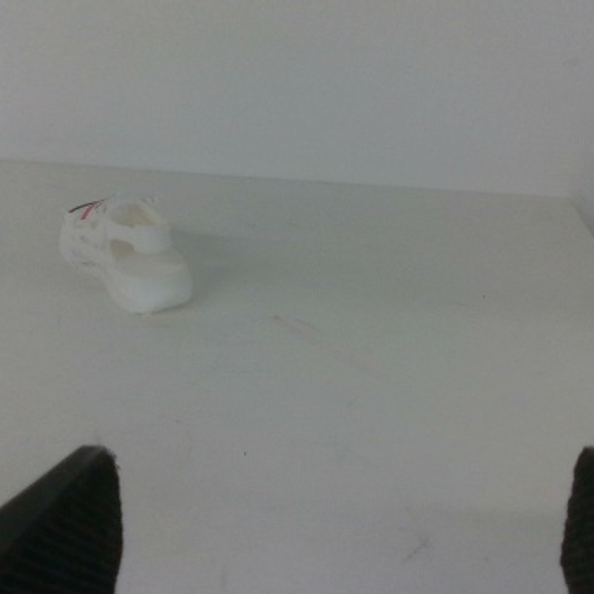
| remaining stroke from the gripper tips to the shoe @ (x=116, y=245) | 33 cm |
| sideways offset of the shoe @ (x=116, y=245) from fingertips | 12 cm to the left |
